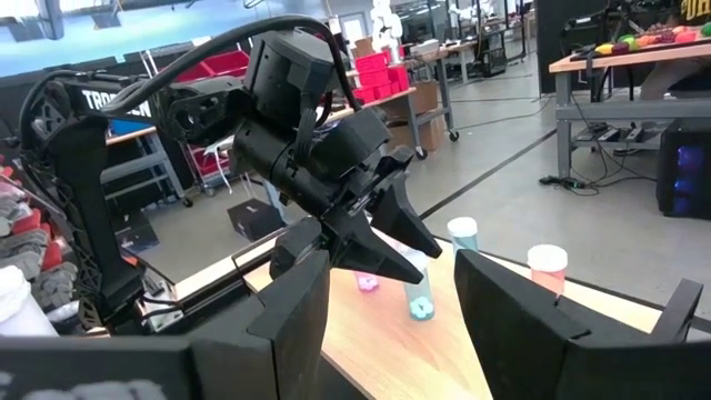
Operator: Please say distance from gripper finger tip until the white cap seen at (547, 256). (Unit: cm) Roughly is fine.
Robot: 21
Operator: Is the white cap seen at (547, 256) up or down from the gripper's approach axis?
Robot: down
